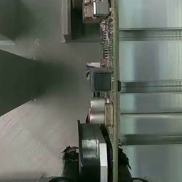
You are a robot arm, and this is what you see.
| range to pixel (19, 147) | 8.4 inches |
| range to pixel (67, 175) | 4.8 inches |
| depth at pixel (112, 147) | 5.0 inches |
